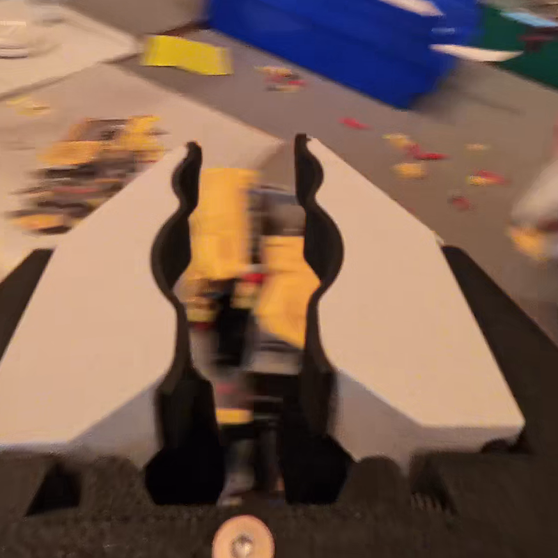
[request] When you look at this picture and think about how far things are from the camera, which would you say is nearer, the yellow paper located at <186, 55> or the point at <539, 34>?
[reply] the yellow paper located at <186, 55>
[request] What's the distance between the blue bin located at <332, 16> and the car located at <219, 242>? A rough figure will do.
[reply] 36 centimeters
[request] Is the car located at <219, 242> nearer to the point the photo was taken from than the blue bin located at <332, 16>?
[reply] yep
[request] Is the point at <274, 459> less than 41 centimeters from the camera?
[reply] yep
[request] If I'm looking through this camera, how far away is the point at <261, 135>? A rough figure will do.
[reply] 43 centimeters
